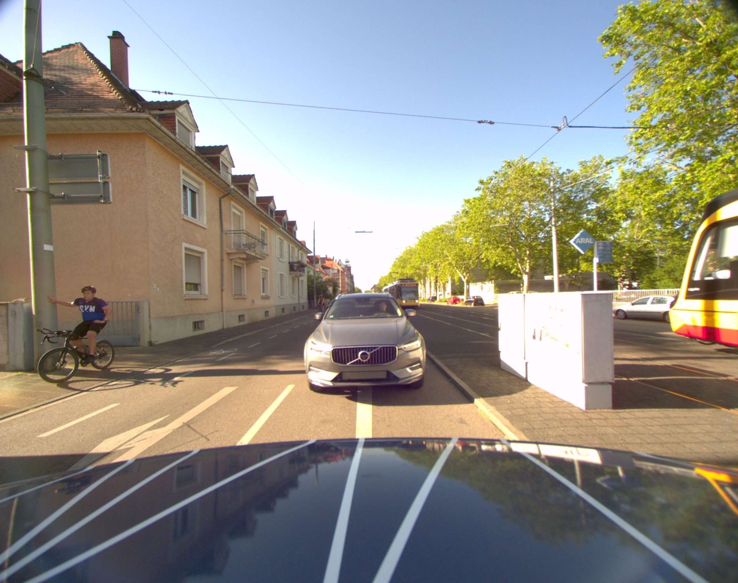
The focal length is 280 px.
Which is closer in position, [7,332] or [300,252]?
[7,332]

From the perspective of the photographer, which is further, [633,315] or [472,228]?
[472,228]

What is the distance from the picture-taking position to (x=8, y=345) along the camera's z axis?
5.54m

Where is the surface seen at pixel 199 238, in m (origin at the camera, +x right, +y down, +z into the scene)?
(-7.55, -2.33, 12.08)

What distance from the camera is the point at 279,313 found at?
2298 cm

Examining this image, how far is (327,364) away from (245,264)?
587 inches

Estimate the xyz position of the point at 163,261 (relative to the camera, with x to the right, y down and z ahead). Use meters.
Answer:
(-7.49, -1.09, 9.86)

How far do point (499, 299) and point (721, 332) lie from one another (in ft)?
121

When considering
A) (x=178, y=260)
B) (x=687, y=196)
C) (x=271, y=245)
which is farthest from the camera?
(x=271, y=245)

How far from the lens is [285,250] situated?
25.1 metres

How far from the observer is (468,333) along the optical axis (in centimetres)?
1102

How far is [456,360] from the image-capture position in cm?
656

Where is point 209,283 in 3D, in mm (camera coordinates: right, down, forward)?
(-7477, -341, 12672)

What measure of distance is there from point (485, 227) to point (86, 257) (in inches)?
1321

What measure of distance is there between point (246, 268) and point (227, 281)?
251 centimetres

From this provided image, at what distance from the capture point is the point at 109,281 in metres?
9.01

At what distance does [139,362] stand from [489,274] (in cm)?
6744

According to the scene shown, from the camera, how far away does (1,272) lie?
29.3 feet

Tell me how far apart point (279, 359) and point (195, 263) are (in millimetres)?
7371

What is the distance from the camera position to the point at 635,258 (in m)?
45.3

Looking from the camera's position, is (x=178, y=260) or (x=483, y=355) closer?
(x=483, y=355)

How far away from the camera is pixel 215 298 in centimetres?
1327

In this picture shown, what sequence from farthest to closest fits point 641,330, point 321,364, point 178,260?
point 641,330, point 178,260, point 321,364
